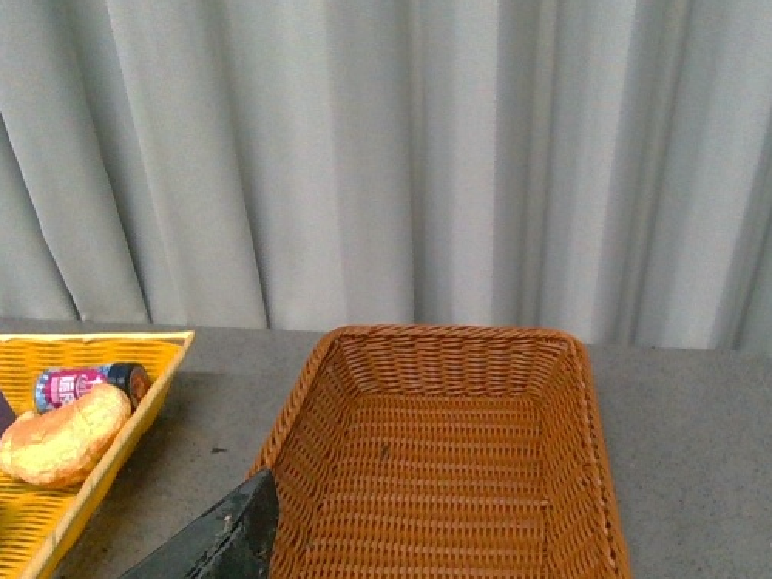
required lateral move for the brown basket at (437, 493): left
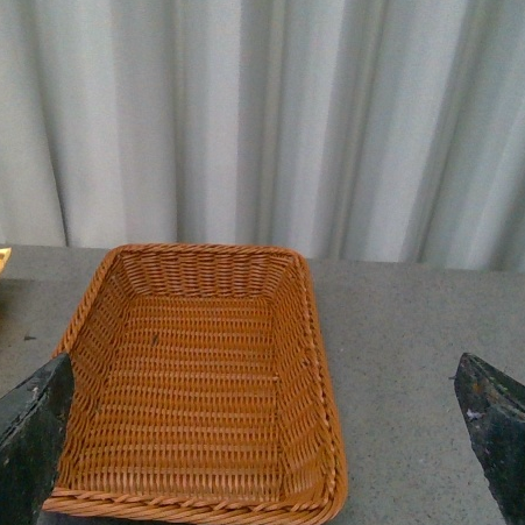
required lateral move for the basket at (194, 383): left
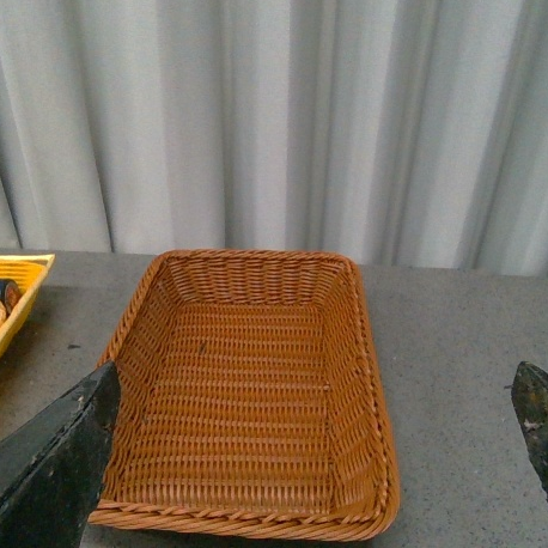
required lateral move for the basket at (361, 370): right
